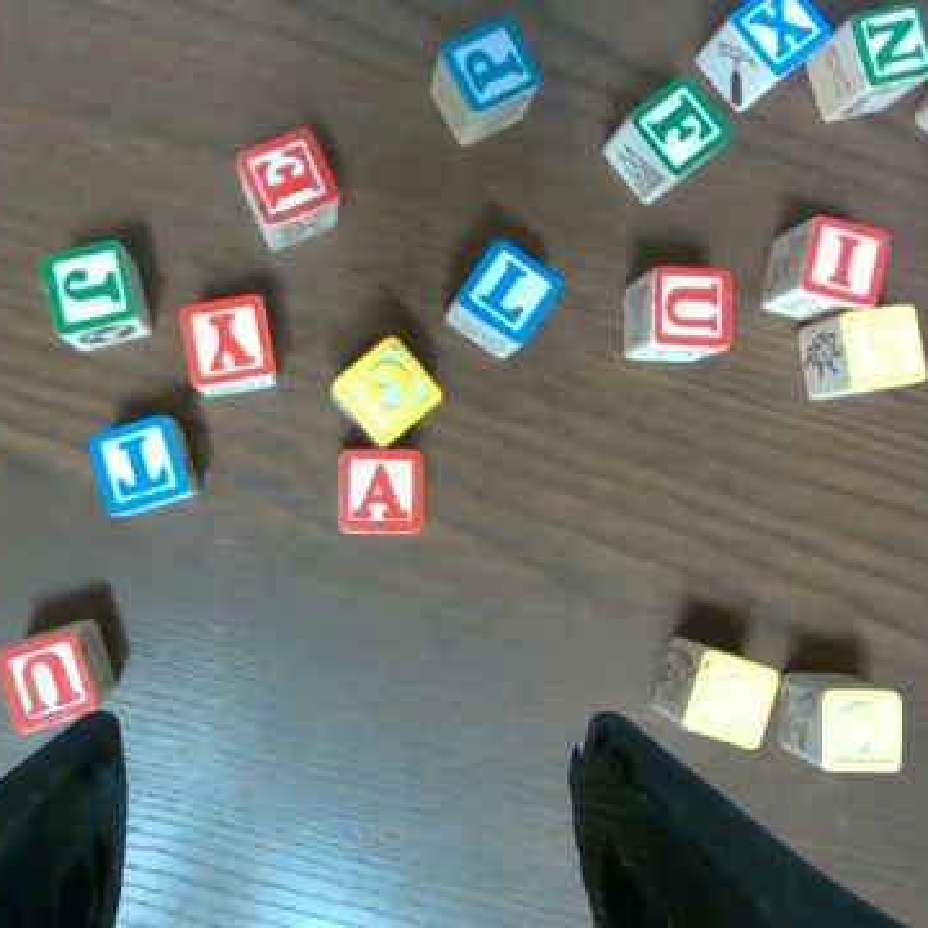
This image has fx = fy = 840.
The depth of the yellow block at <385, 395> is 31 cm.
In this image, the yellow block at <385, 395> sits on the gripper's right.
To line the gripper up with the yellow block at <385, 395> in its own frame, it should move 2 cm to the right and 4 cm down.
